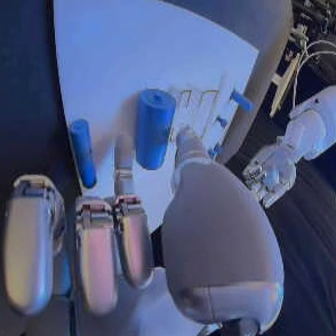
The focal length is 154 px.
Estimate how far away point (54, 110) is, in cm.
8.8
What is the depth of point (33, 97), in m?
0.073
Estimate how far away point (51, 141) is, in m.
0.099
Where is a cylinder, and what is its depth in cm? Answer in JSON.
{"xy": [155, 128], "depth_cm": 12.6}
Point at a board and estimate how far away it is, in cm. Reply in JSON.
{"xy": [134, 57], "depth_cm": 10.6}
